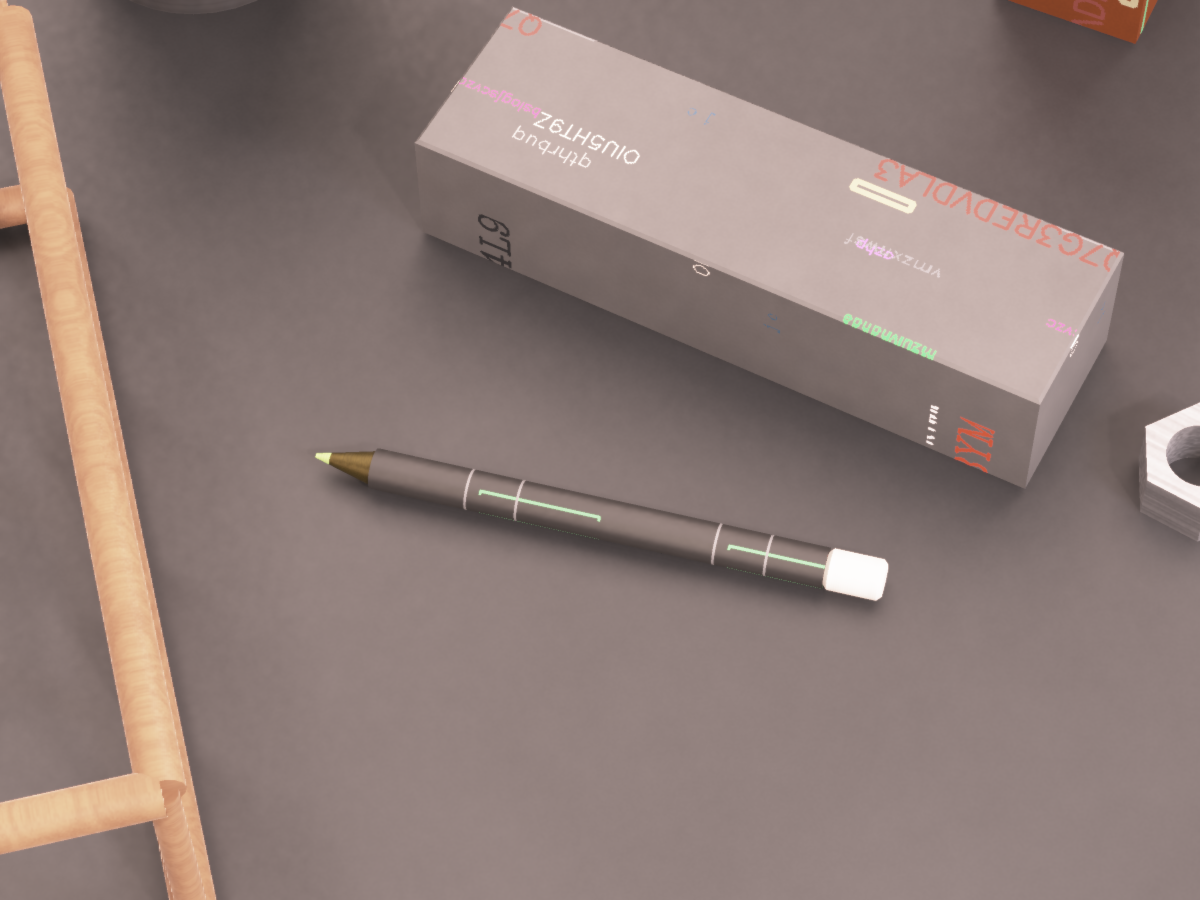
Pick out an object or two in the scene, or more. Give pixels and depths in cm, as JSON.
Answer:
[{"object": "pen", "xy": [615, 521], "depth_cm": 75.4}]

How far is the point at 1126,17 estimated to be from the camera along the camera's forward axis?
83.4 centimetres

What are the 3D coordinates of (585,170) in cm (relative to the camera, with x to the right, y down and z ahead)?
(-0.3, -6.5, 77.5)

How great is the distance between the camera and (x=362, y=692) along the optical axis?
74.1cm

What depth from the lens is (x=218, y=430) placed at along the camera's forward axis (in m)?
0.780

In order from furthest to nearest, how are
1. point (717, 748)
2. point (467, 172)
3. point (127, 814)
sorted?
point (467, 172)
point (717, 748)
point (127, 814)

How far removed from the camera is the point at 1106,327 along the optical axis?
782 millimetres

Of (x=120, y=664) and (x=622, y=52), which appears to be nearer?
(x=120, y=664)

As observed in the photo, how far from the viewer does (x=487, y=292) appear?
801mm

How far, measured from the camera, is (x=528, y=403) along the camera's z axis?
0.783 m

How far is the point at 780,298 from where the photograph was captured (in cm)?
75.6

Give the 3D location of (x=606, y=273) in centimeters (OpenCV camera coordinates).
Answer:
(0.2, -4.2, 78.4)

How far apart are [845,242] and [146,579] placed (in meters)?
0.177

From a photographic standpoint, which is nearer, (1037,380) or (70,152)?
(1037,380)

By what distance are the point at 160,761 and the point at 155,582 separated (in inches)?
4.64

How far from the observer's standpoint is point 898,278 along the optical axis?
757mm

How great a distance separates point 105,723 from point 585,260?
15.7 cm

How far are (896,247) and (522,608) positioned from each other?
119 millimetres
